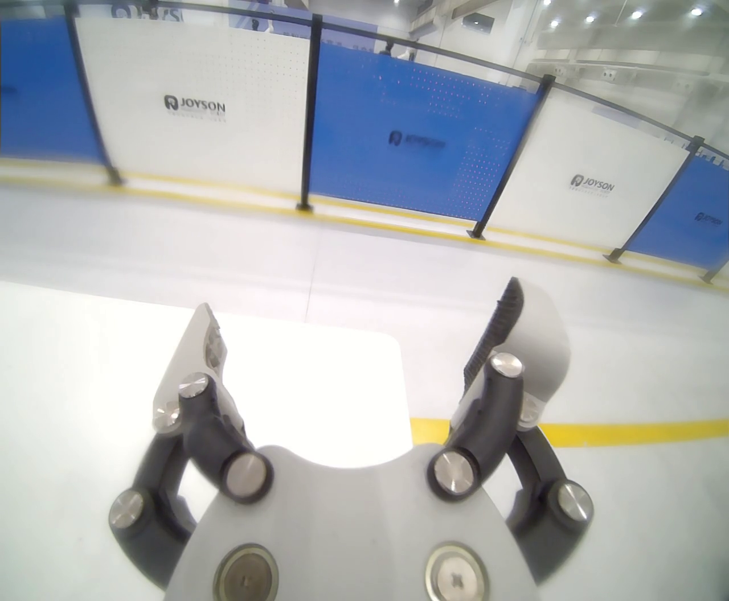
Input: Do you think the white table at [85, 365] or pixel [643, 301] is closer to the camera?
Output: Pretty sure it's the white table at [85, 365].
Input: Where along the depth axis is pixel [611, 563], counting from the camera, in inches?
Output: It's 31.2 in away.
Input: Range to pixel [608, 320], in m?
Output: I'd estimate 1.689 m.
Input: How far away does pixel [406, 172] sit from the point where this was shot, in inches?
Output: 77.3 in, roughly.
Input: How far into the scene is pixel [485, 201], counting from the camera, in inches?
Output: Roughly 83.2 in.
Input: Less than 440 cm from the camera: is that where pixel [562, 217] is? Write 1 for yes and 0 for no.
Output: 1
